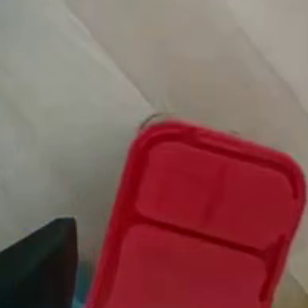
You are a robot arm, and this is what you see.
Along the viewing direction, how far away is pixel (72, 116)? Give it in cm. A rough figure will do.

approx. 21 cm

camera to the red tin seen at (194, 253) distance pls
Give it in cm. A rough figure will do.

approx. 13 cm

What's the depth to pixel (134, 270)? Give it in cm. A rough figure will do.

approx. 13 cm

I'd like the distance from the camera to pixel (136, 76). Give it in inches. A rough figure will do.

approx. 8 in

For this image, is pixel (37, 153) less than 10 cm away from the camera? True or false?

false

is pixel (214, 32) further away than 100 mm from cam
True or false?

true

